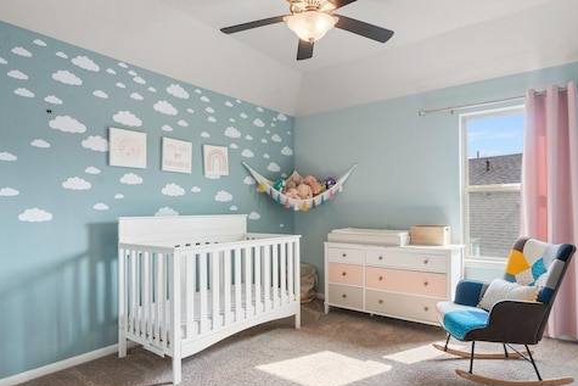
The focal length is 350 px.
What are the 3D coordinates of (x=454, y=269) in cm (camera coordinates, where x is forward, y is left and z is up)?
(283, -138, -64)

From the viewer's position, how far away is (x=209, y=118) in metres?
3.41

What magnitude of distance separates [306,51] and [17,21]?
1.74 meters

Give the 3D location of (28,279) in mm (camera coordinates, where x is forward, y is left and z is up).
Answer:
(2269, 1601, -540)

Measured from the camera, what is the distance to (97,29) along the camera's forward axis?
8.30 ft

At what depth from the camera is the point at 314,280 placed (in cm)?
398

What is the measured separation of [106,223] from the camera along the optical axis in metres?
2.64

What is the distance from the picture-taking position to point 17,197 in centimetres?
225

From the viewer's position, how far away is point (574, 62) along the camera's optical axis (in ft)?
8.66

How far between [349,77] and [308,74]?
47 centimetres

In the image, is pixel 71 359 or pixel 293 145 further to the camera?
pixel 293 145

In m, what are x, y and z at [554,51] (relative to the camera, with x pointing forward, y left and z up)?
(2.63, -2.02, 1.07)

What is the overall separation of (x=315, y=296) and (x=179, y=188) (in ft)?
6.46

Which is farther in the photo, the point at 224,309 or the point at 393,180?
the point at 393,180

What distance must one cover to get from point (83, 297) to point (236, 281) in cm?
105

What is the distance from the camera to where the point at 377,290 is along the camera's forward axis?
3.15m

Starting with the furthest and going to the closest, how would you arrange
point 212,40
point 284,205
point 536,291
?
point 284,205, point 212,40, point 536,291

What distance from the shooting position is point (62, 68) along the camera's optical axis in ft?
8.13

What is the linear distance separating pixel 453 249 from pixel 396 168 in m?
1.03

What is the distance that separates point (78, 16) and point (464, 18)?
8.71 ft

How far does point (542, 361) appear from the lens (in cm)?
220

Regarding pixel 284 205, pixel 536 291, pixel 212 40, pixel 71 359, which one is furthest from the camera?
pixel 284 205

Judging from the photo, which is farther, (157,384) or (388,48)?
(388,48)
